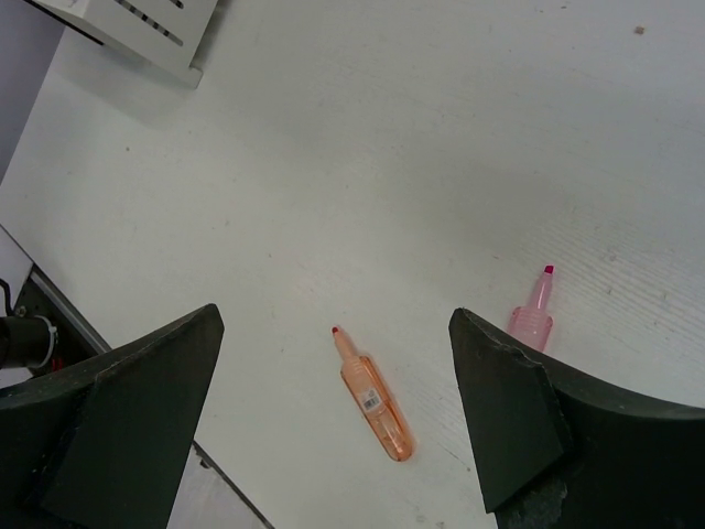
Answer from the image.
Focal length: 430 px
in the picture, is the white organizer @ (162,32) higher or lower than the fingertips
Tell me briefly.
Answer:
In the picture, the white organizer @ (162,32) appears higher than the fingertips.
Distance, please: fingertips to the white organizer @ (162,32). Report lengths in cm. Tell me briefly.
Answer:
Measured from the fingertips, the white organizer @ (162,32) is 42.7 cm away.
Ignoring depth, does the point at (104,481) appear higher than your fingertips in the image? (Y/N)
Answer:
N.
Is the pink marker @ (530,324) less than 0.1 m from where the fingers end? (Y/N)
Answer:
N.
